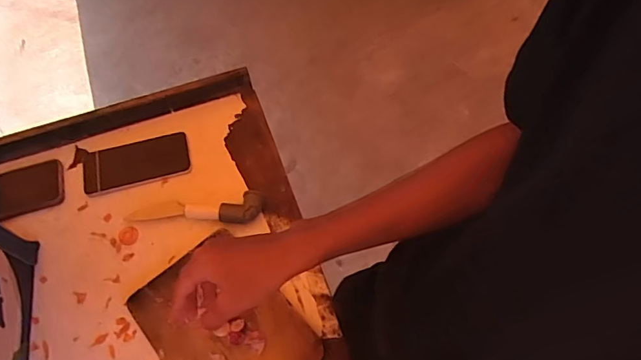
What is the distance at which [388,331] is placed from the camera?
524 millimetres

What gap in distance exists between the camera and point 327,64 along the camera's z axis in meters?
1.781

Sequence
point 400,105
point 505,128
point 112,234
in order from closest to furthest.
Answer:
point 505,128 < point 112,234 < point 400,105

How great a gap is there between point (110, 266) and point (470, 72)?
4.625 feet

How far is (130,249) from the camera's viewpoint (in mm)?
688

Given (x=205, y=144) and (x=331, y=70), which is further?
(x=331, y=70)

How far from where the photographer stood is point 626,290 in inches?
18.56

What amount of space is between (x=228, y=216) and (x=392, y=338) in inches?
11.59

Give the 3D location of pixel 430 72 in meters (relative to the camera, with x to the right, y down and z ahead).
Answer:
(0.391, -0.383, 1.749)

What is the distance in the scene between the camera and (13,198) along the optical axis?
0.724m

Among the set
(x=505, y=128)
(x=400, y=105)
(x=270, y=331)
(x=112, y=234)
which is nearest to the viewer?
(x=505, y=128)

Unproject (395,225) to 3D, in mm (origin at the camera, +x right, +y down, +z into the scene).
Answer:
(67, 40, 435)

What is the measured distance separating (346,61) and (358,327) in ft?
4.691

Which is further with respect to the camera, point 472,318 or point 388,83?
point 388,83

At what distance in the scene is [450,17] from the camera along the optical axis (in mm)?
1906

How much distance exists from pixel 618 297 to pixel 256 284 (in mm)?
347

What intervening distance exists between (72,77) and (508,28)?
1.651m

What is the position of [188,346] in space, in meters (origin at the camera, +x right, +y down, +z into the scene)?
(-0.166, 0.208, 0.605)

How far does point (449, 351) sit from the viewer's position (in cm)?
51.4

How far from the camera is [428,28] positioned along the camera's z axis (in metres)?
1.902

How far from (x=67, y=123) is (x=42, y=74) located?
1.211m

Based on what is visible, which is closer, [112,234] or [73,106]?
[112,234]

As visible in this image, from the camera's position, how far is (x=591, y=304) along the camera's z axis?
0.483 m
